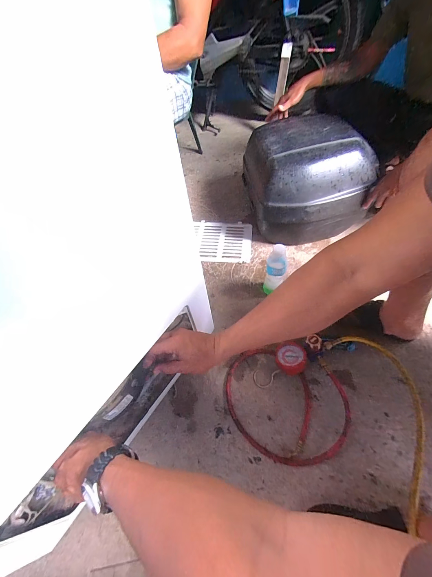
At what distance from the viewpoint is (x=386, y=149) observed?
0.91 meters

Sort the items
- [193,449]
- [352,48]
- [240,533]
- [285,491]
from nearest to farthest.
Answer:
[240,533] < [285,491] < [193,449] < [352,48]

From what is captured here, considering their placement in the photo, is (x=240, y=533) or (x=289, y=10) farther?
(x=289, y=10)

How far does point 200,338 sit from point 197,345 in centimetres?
1.5

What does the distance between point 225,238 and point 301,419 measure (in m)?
0.63

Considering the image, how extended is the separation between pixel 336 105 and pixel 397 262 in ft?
2.81

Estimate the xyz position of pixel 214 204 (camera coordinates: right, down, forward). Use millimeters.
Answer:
(-8, -369, 1037)

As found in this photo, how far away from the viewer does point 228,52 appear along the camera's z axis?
110.6 cm

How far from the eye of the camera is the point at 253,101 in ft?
4.73

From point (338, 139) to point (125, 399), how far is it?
84.4cm

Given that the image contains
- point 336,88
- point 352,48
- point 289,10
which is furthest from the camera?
point 352,48

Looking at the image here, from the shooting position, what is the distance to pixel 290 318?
1.169ft

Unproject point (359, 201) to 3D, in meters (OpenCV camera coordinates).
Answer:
(0.423, -0.257, 0.699)

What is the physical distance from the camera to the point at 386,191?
632 mm

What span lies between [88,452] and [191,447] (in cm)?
26.6

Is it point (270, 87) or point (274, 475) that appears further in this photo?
point (270, 87)

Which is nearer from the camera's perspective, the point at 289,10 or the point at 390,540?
the point at 390,540

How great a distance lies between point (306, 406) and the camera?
1.840ft

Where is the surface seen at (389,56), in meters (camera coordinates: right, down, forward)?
(0.530, -0.708, 0.722)

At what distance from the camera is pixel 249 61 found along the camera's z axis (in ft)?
3.77

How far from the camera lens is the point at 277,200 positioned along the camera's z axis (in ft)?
2.22

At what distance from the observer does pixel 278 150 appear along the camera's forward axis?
0.67m

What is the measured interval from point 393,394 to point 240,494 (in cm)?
52.2
